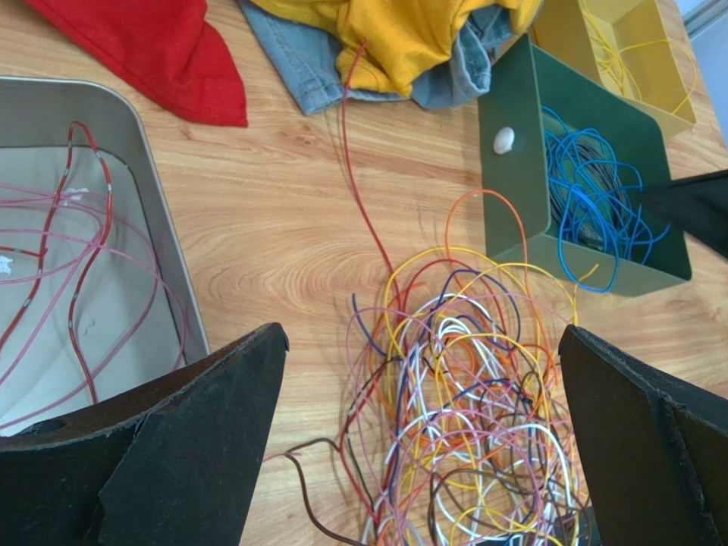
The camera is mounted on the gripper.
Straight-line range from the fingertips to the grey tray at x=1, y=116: 211 millimetres.
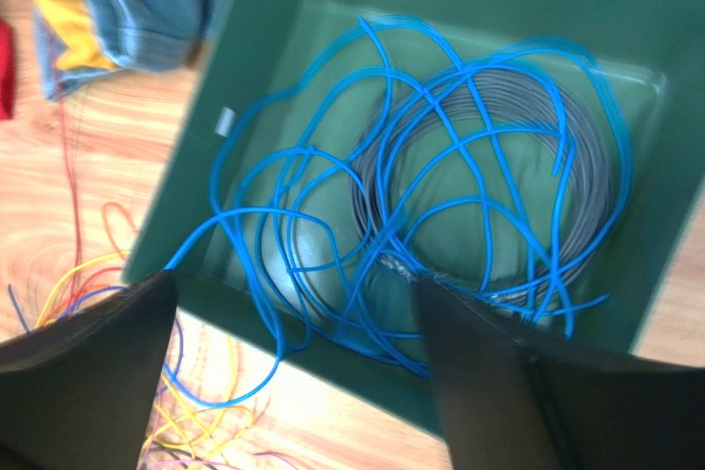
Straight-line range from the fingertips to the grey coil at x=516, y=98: 146 millimetres.
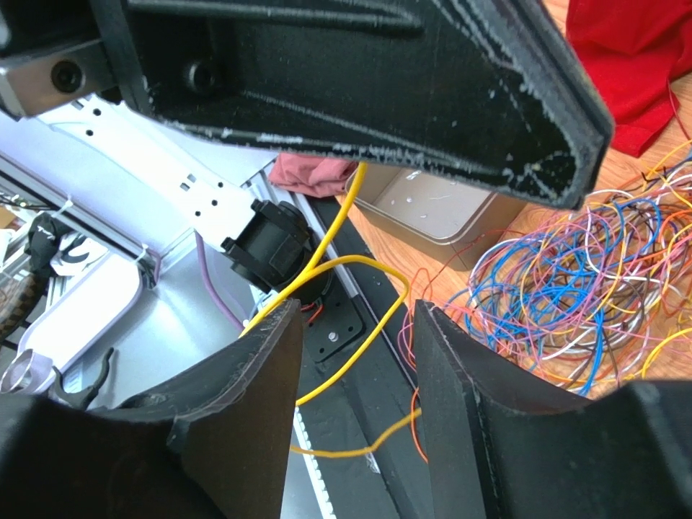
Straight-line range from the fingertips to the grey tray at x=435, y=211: 414 millimetres.
